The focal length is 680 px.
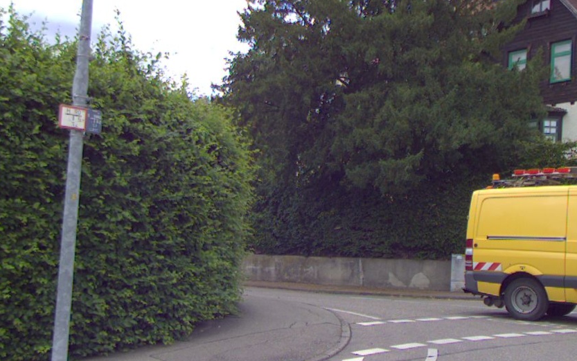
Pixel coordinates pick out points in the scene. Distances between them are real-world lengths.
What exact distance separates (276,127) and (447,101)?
240 inches

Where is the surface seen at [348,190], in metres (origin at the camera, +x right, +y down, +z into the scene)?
(2.18, 0.39, 25.36)

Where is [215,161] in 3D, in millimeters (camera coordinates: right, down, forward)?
(-1222, -300, 11311)

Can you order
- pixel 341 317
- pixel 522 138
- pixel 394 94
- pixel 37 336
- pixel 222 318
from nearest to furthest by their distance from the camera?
pixel 37 336, pixel 222 318, pixel 341 317, pixel 394 94, pixel 522 138

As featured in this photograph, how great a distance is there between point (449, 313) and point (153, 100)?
6.64 m

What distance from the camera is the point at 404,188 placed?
24.1 m

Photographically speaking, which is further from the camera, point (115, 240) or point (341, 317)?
point (341, 317)

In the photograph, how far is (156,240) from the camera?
853 centimetres

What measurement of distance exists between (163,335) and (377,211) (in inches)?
667

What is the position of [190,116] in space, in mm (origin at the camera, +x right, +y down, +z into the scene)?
(-1527, -940, 10526)

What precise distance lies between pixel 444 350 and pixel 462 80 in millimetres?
14136

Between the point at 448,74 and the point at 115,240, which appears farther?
the point at 448,74

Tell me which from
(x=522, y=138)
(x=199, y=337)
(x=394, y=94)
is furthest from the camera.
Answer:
(x=522, y=138)

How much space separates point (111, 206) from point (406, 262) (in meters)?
17.4

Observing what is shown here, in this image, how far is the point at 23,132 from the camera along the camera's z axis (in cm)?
776

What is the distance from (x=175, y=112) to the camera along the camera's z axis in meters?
9.70

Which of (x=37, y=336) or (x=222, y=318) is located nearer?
(x=37, y=336)

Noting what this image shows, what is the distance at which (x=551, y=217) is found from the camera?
12.2 m

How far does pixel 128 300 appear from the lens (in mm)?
8367

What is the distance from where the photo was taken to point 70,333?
7717 mm

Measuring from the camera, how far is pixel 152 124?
9329 millimetres

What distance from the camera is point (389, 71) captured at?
70.8 feet

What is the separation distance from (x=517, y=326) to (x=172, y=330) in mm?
5480
